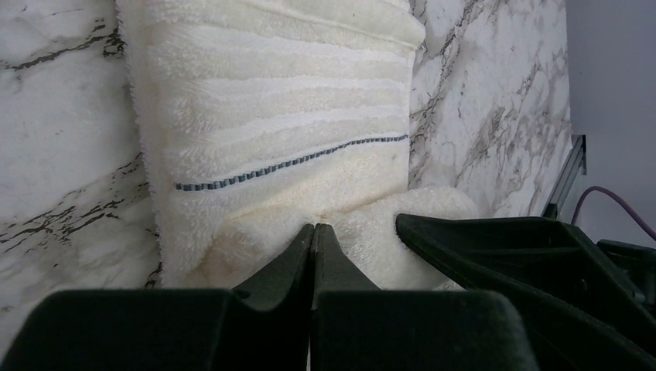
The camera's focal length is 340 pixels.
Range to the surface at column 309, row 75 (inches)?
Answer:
Maybe 6 in.
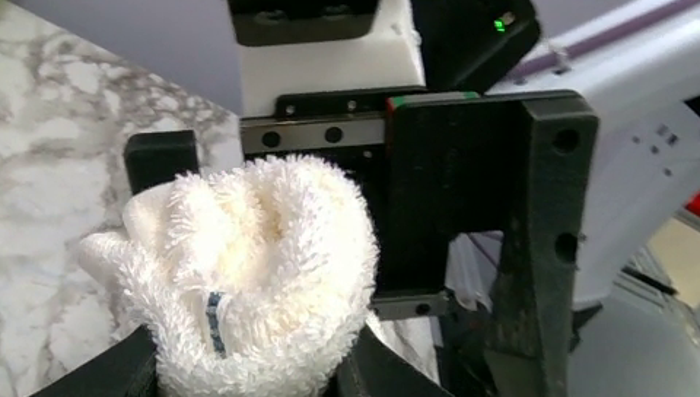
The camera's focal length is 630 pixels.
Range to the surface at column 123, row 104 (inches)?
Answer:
Maybe 26 in.
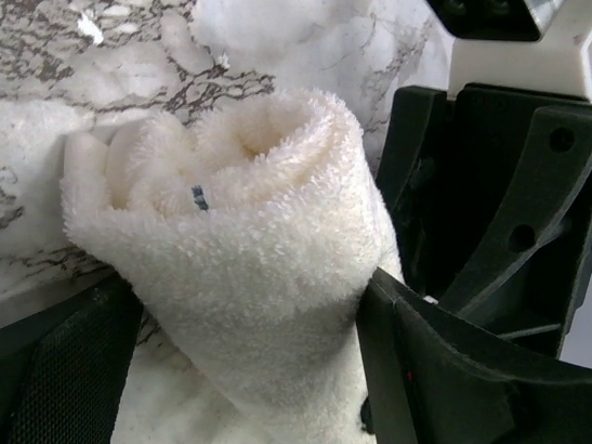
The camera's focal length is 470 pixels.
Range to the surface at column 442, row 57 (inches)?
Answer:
Maybe 14 in.
